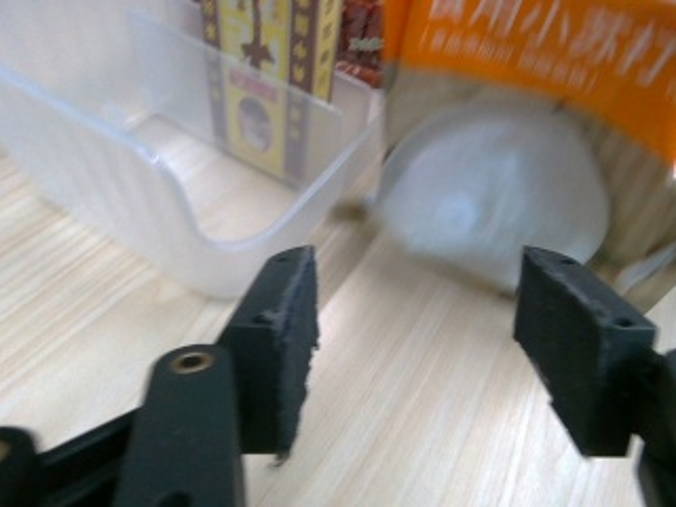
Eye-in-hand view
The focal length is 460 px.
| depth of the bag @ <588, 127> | 0.14 m |
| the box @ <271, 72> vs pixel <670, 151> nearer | pixel <670, 151> |
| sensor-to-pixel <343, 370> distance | 0.20 m |
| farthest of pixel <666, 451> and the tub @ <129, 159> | the tub @ <129, 159> |
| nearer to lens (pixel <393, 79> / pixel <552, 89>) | pixel <552, 89> |
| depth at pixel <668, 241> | 0.15 m |
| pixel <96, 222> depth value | 0.22 m |
